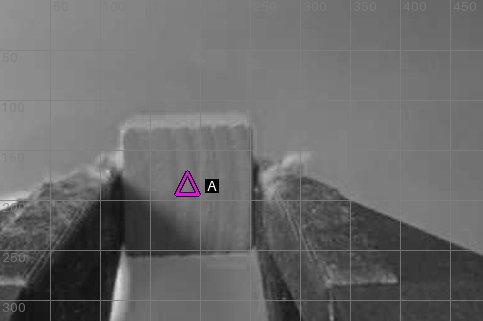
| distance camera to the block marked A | 14 centimetres |
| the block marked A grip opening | 2 centimetres |
